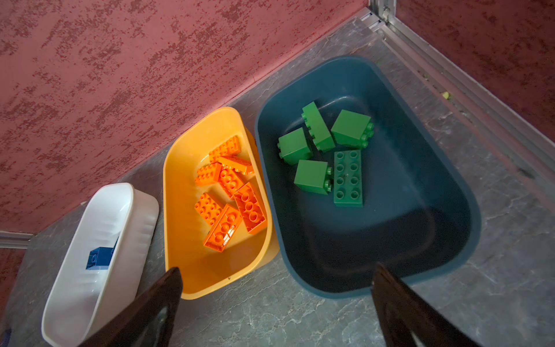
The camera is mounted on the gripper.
Input: Work out how far the teal tub at column 421, row 210 is from the camera's viewpoint. Answer in inches. Just the number.
Output: 8.1
Input: Estimate, in the real 3D scene, the distance from the teal tub at column 421, row 210 to the point at column 157, row 276. Answer in inches. Just the number.
Output: 16.1
Input: Answer this for the image: the point at column 137, row 306 closer to the camera than the point at column 157, row 276? Return a boolean.
Output: true
Input: Tell me which of the point at column 251, row 276 and the point at column 401, row 236 sits nearer to the lens.
Output: point at column 401, row 236
Input: What distance separates the point at column 503, row 231 from the camera? Answer in inches. Just the number.
Output: 7.0
Input: Work out how far the point at column 471, row 68 is from the camera's viewpoint. Answer in inches. Just the number.
Output: 10.9
